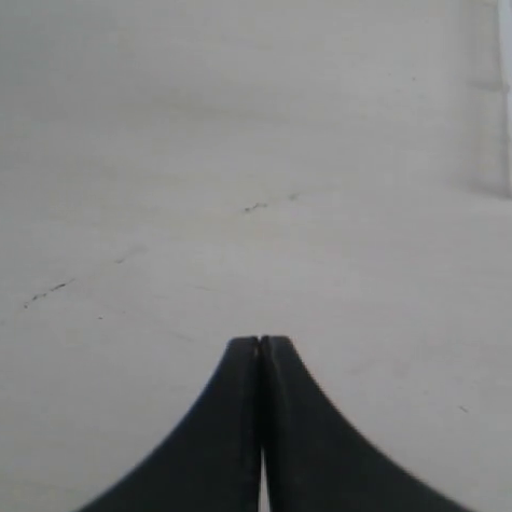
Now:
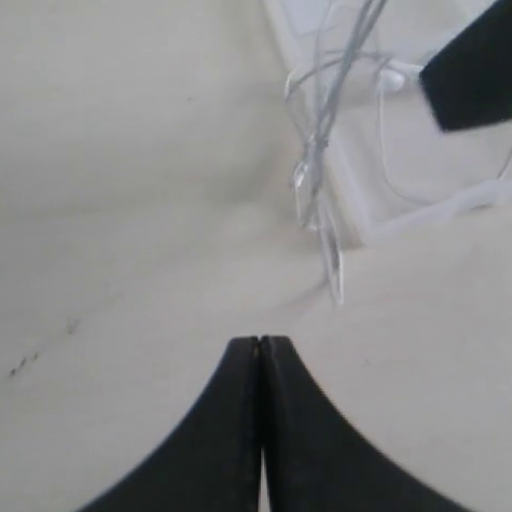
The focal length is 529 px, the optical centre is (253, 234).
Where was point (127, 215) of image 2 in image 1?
[350, 138]
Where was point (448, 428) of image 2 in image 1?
out of view
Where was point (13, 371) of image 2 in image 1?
[246, 211]
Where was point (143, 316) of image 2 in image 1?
[347, 206]
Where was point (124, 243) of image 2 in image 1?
[344, 155]
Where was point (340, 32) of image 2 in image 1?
out of view
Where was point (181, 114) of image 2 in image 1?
[408, 84]
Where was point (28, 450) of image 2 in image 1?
[246, 261]
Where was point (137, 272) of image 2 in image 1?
[349, 176]
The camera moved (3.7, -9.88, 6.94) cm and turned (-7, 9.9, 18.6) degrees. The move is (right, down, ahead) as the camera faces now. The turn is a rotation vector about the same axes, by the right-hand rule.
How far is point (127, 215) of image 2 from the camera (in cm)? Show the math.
In image 1: (350, 138)
Lens distortion: small
With the camera's turn undone = (350, 138) rotated by (7, -9.9, -18.6) degrees = (214, 60)
Parallax in y = 60 − 215 = -155 px
Pixels from centre = 60 − 234 = -174 px
Depth = (focal length × move down − pixels from centre × move ahead) / parallax = (529 × (-9.88) − (-174) × 6.94) / (-155) = (-5226.52 − (-1207.56)) / (-155) = -4018.96 / (-155) = 25.9 cm
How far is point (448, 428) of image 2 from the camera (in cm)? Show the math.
In image 1: out of view, so can't triangulate
Depth by eye ≈ 21.7 cm
